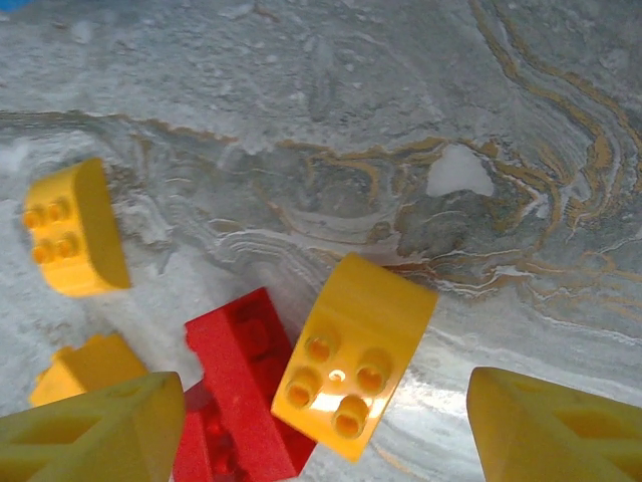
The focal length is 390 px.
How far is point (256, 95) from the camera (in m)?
0.15
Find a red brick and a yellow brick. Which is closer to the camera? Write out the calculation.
Red brick: at (247, 386), depth ≈ 13.4 cm
Yellow brick: at (353, 353), depth ≈ 11.3 cm
Comparison: 11.3 < 13.4
Closer: yellow brick
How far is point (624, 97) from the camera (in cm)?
11.5
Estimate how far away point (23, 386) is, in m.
0.22
